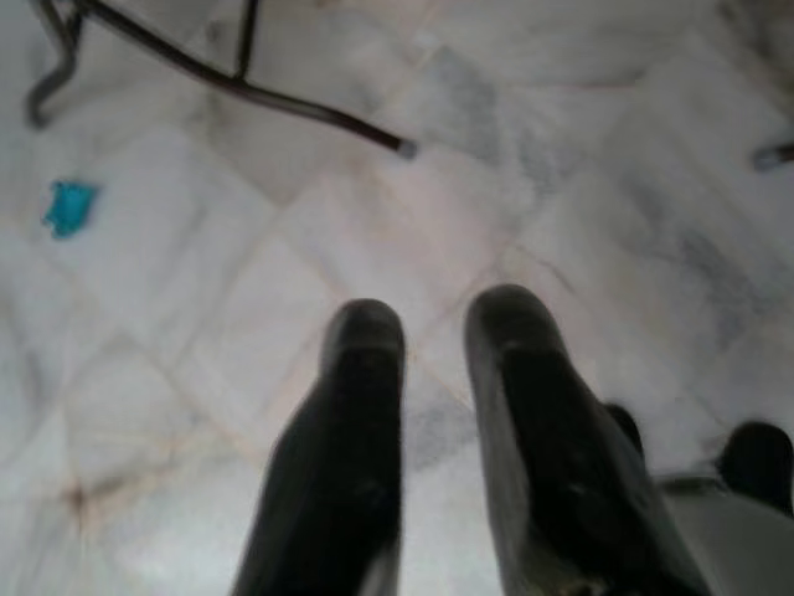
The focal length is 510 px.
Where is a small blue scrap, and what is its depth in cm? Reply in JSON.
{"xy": [68, 206], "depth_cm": 78.8}
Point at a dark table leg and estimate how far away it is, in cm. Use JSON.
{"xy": [248, 93], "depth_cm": 58.7}
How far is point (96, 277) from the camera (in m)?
0.757
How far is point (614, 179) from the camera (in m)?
0.621
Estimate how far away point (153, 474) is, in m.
0.683
